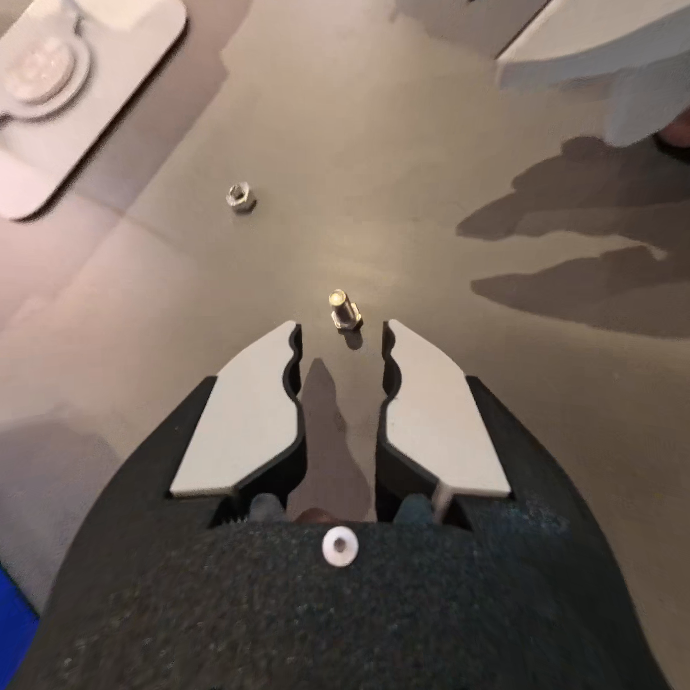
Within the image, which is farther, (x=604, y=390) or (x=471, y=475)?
(x=604, y=390)

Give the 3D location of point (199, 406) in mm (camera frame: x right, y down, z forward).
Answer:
(-41, 17, 82)

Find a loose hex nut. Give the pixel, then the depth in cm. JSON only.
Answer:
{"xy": [240, 197], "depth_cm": 19.9}

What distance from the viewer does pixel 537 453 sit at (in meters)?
0.07

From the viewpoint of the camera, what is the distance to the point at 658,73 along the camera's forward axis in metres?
0.09

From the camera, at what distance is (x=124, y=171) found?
0.22m

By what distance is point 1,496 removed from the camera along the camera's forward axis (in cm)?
18.3

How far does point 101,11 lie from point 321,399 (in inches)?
15.15

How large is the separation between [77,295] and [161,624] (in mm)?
242

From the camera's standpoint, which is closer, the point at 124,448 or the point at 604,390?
the point at 604,390

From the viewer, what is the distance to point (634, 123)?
0.334 feet

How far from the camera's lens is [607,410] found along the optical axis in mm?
144

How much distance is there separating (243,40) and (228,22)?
2.5cm

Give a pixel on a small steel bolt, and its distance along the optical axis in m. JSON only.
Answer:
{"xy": [343, 313], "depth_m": 0.147}

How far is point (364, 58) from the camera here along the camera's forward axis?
20.6 cm

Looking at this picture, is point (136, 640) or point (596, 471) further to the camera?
point (596, 471)

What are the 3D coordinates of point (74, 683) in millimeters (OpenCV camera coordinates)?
(-34, 42, 36)

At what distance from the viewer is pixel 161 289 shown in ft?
0.64
